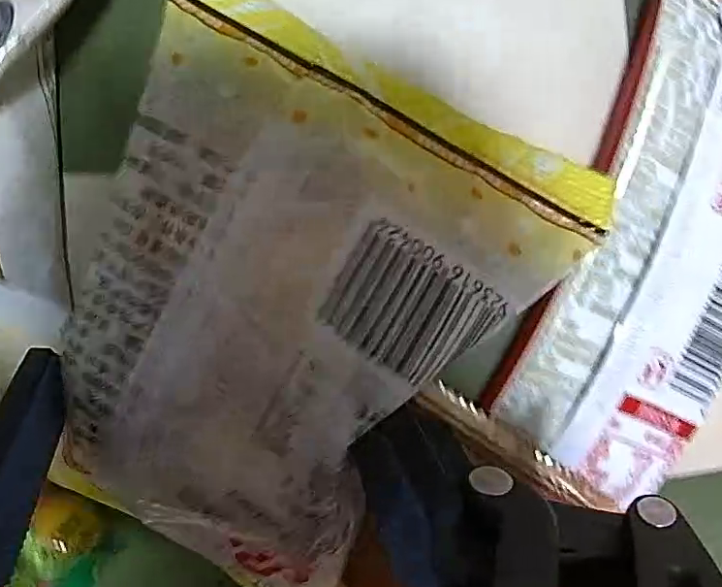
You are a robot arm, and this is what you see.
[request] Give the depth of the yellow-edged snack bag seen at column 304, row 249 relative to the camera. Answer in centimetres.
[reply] 8.2
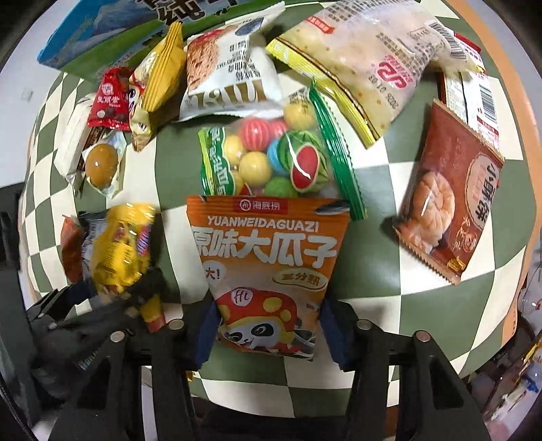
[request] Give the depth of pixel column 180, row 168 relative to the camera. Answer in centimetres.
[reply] 14.2
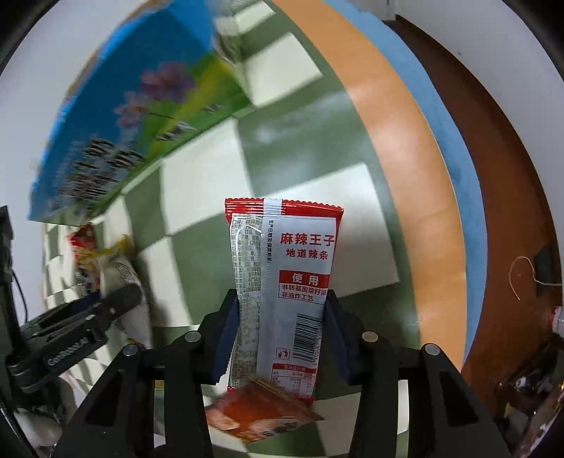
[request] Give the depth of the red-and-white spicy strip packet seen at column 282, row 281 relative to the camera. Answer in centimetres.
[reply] 10.6
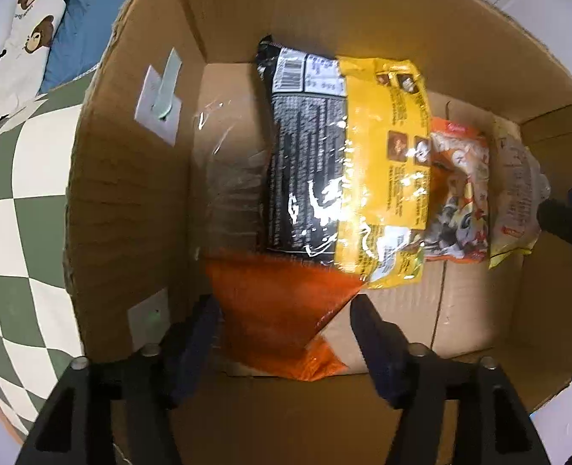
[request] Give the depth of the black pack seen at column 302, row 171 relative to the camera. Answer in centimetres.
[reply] 12.0
